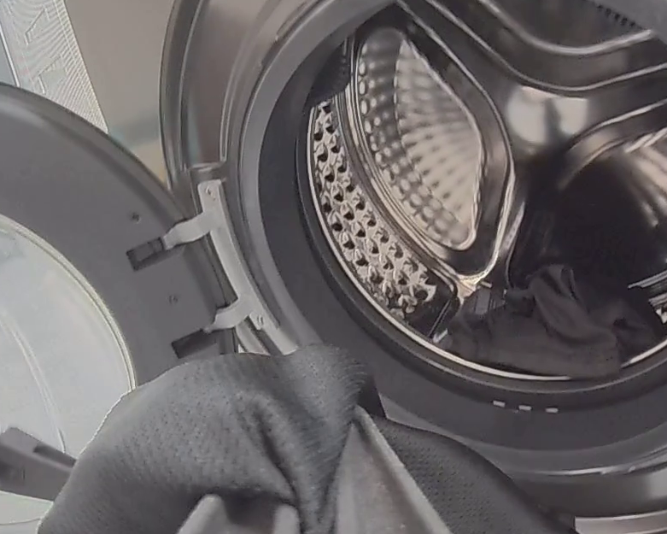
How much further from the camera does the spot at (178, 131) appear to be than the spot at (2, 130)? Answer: About 67 millimeters.
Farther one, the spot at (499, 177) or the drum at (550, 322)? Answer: The spot at (499, 177).
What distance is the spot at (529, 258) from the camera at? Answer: About 527 millimeters.
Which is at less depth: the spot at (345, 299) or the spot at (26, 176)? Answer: The spot at (26, 176).
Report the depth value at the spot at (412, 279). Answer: About 585 millimeters.
